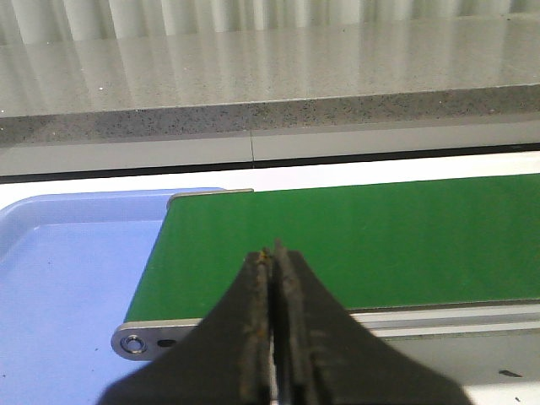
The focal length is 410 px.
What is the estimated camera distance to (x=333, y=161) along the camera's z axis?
564mm

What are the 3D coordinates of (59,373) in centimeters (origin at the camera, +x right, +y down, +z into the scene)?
(-15.0, 13.5, 29.7)

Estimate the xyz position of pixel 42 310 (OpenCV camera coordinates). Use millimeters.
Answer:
(-192, 107, 351)

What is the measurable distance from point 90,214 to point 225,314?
0.42 m

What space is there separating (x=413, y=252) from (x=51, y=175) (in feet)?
1.62

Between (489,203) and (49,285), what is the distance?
385mm

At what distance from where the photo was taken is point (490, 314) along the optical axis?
9.62 inches

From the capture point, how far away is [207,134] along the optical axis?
547 millimetres

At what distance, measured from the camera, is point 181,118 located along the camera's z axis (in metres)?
0.53

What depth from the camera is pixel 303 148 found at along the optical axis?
56.4cm

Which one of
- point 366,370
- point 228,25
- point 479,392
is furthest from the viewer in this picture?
point 228,25

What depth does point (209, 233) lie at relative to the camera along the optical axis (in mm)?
324

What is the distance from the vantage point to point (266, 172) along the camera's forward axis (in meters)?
0.54

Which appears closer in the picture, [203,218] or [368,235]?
[368,235]

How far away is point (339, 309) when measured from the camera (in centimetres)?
8.4

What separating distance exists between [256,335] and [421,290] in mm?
206

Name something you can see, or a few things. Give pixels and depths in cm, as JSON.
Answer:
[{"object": "green conveyor belt", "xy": [354, 245], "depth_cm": 29.7}]

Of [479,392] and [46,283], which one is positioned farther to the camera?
[46,283]
